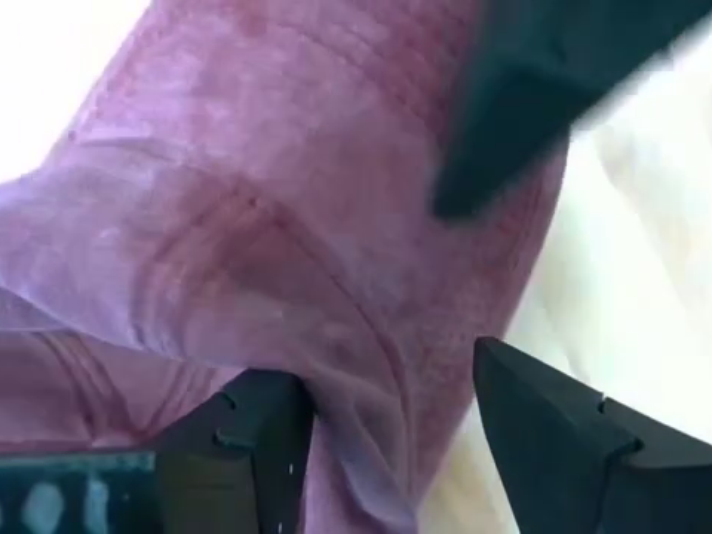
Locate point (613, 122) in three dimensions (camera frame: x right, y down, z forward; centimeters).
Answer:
(12.0, -6.8, 22.3)

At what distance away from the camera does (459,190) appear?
10.9 cm

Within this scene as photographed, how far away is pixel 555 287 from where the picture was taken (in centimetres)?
19.8

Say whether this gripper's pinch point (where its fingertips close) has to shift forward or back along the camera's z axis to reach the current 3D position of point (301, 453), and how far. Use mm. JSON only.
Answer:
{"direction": "back", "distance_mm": 24}

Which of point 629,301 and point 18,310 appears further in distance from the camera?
point 629,301

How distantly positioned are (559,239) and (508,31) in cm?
13.5

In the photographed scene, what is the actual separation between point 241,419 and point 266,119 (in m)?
0.07

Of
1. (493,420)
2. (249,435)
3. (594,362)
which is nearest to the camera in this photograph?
(249,435)

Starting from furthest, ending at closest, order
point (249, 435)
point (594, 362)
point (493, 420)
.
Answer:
point (594, 362), point (493, 420), point (249, 435)

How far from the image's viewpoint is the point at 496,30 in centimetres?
9.1

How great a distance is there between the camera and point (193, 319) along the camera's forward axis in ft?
0.31

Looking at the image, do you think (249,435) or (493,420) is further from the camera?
(493,420)

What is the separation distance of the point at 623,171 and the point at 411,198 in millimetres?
147

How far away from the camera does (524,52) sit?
89 millimetres

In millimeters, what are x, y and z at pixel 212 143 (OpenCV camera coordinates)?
(-33, -29, 111)

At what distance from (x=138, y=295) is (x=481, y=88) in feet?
0.26

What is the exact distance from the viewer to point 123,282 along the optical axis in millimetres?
97

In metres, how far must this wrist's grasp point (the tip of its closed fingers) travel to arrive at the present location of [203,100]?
0.08

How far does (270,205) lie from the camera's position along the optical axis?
0.354 ft

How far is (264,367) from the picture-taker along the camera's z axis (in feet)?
0.28

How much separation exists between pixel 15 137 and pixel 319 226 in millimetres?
196

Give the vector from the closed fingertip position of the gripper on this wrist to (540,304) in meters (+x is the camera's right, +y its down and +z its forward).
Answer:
(0.065, -0.005, 0.086)

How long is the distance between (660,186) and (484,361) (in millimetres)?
167

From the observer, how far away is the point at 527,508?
8.2 cm

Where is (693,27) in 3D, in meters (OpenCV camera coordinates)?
(0.064, -0.046, 0.091)

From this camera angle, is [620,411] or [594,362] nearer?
[620,411]

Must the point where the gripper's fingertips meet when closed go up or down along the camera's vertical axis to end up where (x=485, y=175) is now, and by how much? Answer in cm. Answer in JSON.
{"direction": "up", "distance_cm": 4.1}
